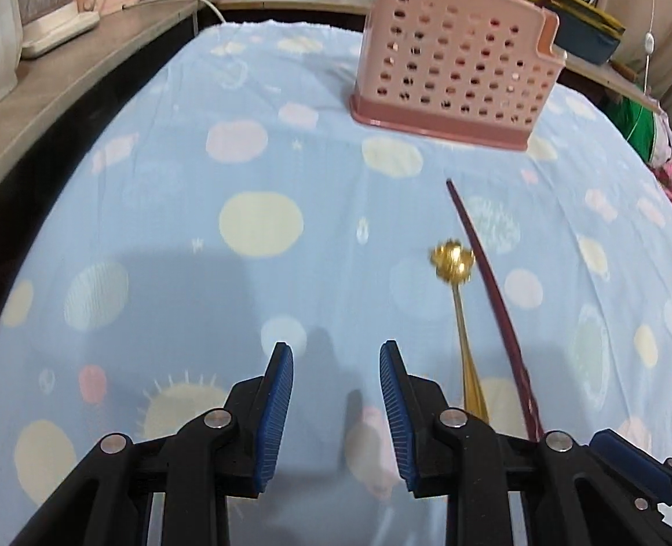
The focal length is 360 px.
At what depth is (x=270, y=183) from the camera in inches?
9.26

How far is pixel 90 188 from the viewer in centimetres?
22.0

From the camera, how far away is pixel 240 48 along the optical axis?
366mm

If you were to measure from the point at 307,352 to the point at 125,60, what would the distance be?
15.90 inches

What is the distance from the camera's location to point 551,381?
174 millimetres

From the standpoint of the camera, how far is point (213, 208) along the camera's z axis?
218 millimetres

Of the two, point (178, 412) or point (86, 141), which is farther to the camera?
point (86, 141)

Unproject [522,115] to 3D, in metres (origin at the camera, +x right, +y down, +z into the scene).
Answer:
(0.178, -0.148, 0.281)

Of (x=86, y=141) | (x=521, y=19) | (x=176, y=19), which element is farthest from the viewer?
(x=176, y=19)

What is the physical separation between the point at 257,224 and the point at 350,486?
0.156 metres

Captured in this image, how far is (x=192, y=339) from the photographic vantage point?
169mm

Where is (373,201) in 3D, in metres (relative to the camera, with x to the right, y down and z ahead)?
(0.025, -0.048, 0.236)

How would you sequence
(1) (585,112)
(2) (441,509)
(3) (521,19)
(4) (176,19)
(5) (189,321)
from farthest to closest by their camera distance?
(1) (585,112) → (4) (176,19) → (3) (521,19) → (5) (189,321) → (2) (441,509)

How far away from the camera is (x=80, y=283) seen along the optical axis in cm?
17.7

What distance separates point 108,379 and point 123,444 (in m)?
0.108

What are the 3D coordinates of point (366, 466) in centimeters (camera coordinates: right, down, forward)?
(1.4, 8.8, 14.5)

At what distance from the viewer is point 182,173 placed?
0.763 feet

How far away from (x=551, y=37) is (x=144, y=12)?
582mm

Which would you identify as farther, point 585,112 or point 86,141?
point 585,112

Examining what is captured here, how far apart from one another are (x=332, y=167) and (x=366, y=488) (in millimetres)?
207

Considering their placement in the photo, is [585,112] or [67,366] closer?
[67,366]

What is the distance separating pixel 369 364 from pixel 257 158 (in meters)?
0.167

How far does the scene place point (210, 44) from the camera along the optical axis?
37.8 cm
